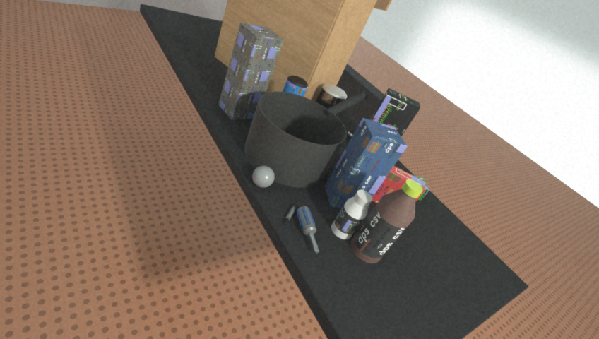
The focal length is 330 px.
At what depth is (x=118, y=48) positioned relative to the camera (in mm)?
2482

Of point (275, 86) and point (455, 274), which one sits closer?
point (455, 274)

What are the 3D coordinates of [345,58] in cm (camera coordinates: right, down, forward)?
(13.0, -31.6, 94.9)

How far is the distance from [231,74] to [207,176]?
1082 mm

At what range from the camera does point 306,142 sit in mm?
623

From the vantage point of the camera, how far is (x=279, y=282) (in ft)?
4.710

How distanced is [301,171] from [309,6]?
1.420ft

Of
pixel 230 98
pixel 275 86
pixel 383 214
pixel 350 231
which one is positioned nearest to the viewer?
pixel 383 214

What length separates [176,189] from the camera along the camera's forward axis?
162.2 cm

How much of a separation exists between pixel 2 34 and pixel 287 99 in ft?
7.671

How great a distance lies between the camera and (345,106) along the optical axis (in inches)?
32.19

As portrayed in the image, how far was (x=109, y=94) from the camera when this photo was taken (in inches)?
79.16

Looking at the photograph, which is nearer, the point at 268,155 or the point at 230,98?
the point at 268,155

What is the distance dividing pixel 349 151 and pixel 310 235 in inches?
7.42

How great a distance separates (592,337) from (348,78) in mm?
2086

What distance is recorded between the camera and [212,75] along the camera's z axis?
0.950 m

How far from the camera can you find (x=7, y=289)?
1041 mm

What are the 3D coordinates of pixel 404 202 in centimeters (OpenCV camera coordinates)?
(17.0, 5.3, 53.8)

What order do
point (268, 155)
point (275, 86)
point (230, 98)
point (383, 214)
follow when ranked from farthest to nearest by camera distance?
point (275, 86) → point (230, 98) → point (268, 155) → point (383, 214)

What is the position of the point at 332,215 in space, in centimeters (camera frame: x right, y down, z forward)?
(6.6, 9.3, 67.0)

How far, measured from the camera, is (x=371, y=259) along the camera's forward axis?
60.0cm

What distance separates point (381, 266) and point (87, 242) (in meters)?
1.151
